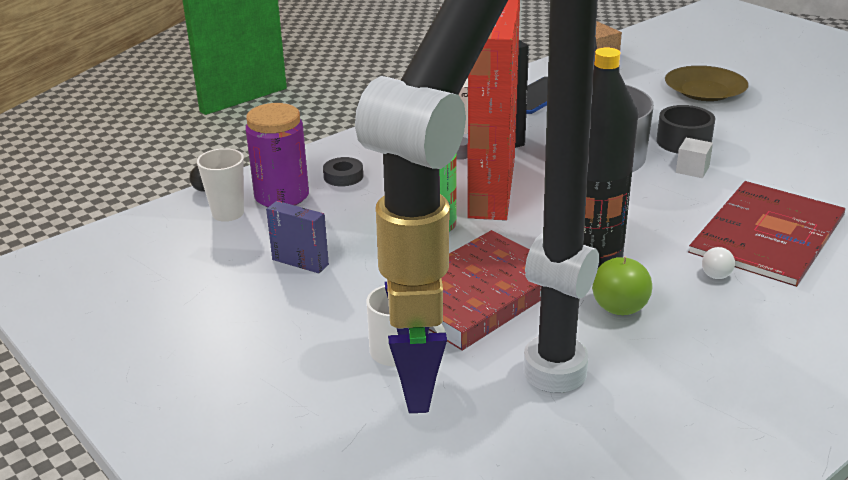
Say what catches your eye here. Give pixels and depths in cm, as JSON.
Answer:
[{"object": "book", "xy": [770, 231], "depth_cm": 142.2}, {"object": "ball", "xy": [718, 263], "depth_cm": 131.8}]

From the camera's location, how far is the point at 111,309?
131.2 centimetres

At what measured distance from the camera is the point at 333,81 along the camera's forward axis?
397.9cm

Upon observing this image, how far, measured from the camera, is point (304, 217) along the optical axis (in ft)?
4.386

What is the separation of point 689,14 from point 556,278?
1.333m

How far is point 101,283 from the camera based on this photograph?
136.3 centimetres

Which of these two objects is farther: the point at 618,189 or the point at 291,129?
the point at 291,129

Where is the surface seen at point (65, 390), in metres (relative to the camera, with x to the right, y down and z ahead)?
(-0.423, 0.178, 1.176)

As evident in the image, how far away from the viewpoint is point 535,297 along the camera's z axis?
1.298 metres

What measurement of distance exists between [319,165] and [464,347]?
0.536m

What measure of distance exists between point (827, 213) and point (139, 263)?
0.996 metres

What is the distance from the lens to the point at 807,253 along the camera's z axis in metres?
1.372

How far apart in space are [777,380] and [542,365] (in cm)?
28.0

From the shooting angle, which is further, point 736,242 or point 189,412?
point 736,242

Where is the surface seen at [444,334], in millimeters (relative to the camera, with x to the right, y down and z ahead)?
(17, 77, 809)

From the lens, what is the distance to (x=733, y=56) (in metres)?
2.002

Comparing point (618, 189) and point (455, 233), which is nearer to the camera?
point (618, 189)

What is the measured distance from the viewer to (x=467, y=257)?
1.349 meters
